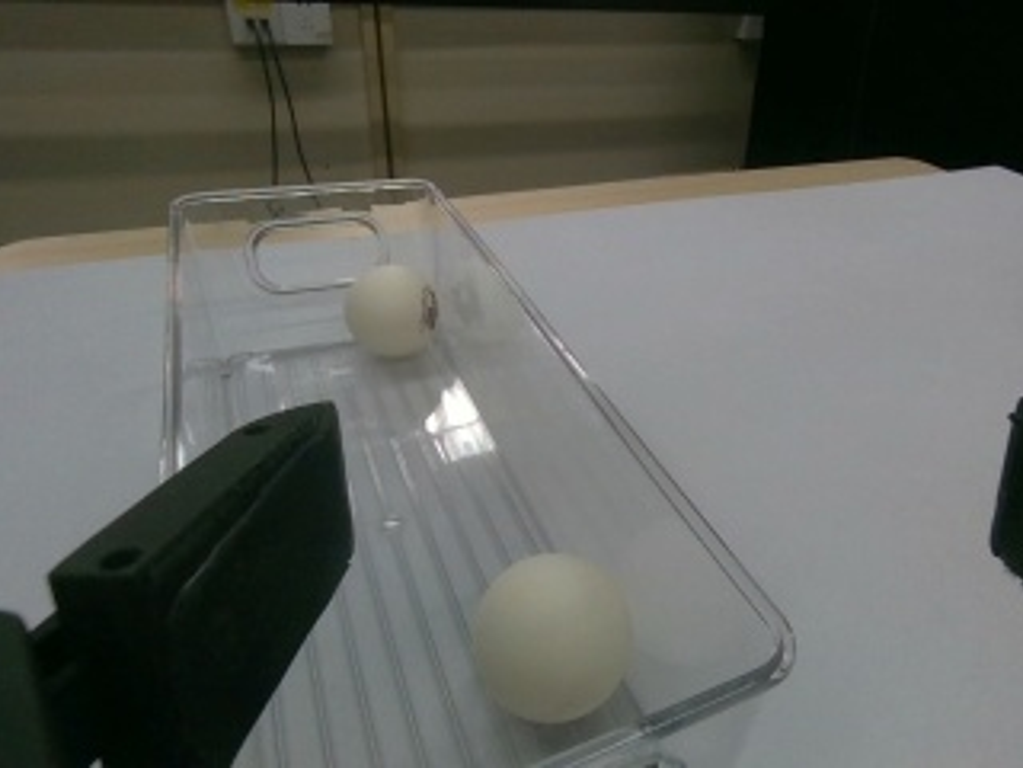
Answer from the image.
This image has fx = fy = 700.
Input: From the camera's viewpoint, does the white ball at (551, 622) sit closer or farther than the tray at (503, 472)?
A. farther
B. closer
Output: B.
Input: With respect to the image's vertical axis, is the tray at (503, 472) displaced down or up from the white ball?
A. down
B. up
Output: B.
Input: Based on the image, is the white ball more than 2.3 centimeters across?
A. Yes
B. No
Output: A.
